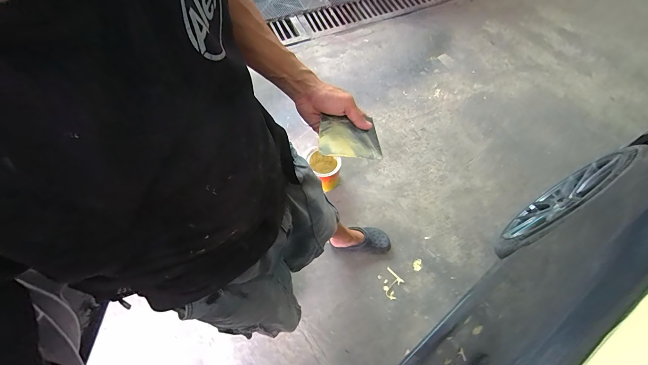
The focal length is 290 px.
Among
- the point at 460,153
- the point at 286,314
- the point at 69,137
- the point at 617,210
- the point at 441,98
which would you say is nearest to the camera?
the point at 69,137

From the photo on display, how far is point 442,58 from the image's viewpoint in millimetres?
1777

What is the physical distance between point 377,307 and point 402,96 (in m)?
1.136

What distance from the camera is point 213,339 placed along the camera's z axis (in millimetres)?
1102

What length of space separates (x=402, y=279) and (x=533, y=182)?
0.839 m

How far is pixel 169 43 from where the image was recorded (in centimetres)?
22.1

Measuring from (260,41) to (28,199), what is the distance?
38.1 cm

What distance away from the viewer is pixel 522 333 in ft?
3.891

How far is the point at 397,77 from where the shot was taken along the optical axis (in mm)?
1725

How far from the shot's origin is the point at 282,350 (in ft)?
3.622

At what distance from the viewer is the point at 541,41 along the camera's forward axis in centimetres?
177.2

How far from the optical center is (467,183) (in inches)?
57.32

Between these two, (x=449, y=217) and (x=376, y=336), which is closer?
(x=376, y=336)

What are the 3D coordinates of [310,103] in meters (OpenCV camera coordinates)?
(-0.024, -0.136, 0.505)

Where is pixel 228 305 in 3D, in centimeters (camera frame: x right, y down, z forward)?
(-16.4, 21.1, 50.1)

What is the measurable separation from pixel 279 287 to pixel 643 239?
37.55 inches

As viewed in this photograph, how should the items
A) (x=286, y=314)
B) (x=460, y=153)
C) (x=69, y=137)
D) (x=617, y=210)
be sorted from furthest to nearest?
(x=460, y=153) > (x=617, y=210) > (x=286, y=314) > (x=69, y=137)

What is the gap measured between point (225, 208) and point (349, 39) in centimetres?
186.5

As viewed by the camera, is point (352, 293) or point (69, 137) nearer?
point (69, 137)

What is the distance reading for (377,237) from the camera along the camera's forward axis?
1.255 m

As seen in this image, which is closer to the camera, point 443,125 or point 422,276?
point 422,276

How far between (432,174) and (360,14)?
1.340m

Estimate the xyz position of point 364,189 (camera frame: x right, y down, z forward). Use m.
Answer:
(0.197, 0.033, 1.412)
